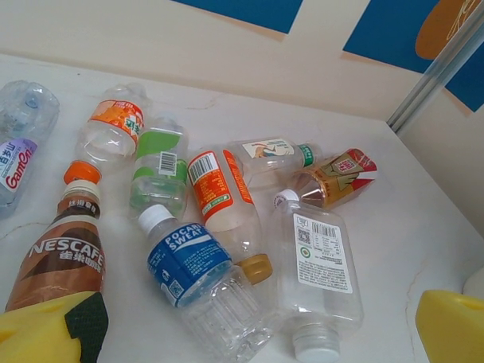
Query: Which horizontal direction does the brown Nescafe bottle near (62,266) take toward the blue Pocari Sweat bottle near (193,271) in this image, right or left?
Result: right
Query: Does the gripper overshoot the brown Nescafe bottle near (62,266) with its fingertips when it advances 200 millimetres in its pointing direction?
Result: yes
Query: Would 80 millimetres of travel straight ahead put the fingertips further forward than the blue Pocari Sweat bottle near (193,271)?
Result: no
